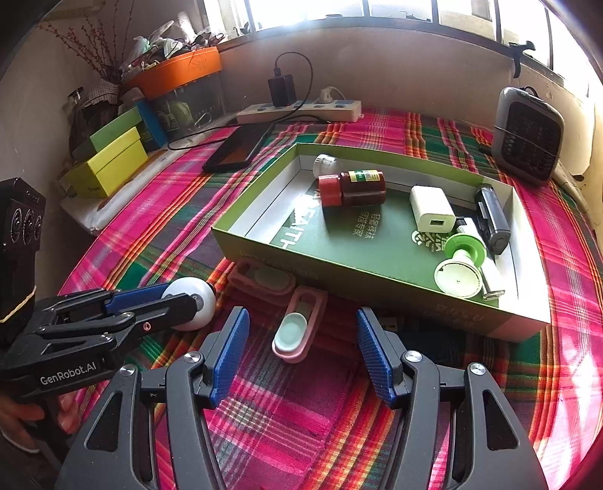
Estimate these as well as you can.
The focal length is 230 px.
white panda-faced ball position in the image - not in the image
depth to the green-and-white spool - 0.113 m
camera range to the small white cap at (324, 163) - 0.215 m
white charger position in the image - (432, 213)
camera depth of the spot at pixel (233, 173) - 0.281 m
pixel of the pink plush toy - no pink plush toy visible
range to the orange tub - 0.337 m
